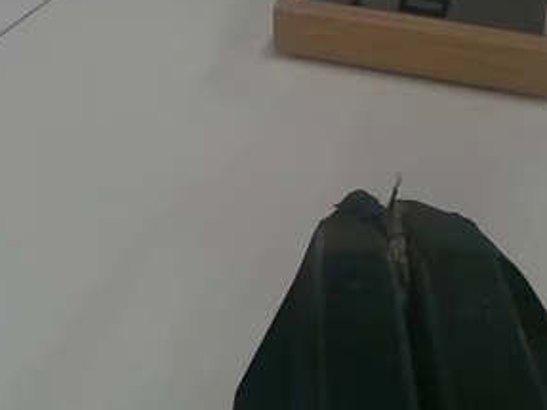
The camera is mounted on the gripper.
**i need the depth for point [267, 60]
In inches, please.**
~12.0 in

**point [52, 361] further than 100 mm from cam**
yes

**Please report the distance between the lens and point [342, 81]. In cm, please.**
~29.4 cm

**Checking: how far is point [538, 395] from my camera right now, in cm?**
~6.2 cm

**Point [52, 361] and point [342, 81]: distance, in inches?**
~5.9 in

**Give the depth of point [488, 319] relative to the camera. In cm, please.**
~6.8 cm

